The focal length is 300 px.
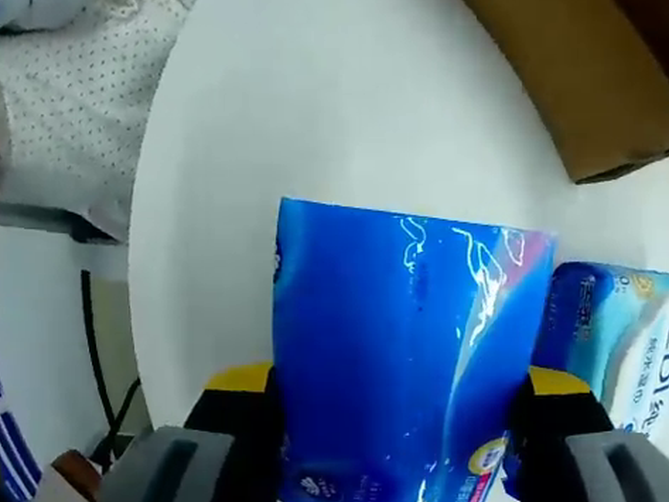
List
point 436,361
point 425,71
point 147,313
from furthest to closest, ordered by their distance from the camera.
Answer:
point 147,313 → point 425,71 → point 436,361

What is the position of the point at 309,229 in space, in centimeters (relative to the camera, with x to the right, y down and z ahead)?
(-0.7, -0.6, 8.0)

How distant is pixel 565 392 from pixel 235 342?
15.5 cm

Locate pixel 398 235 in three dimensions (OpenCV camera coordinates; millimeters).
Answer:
(16, -4, 74)

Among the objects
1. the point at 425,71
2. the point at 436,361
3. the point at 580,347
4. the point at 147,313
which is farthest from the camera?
the point at 147,313

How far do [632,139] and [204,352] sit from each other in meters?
0.245

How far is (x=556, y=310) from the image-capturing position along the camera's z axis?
0.370 ft

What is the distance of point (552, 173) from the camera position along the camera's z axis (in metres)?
0.131

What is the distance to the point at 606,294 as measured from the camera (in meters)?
0.084

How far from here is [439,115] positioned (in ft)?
0.459

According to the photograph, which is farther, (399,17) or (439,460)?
(399,17)

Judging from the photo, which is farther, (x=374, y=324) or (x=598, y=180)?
(x=598, y=180)

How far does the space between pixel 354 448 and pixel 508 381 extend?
0.051 m

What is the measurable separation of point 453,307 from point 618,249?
15.7 cm

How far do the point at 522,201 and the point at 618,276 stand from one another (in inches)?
2.65

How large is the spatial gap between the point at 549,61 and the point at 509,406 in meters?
0.161

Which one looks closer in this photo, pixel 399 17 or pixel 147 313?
pixel 399 17

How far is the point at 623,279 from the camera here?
0.272 ft

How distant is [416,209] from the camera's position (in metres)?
0.142

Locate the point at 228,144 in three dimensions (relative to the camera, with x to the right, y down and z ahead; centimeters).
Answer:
(-6.2, -5.9, 15.5)

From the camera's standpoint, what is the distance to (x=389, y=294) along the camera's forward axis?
7.3 cm

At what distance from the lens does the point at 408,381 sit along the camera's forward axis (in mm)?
71

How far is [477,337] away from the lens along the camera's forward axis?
71 millimetres
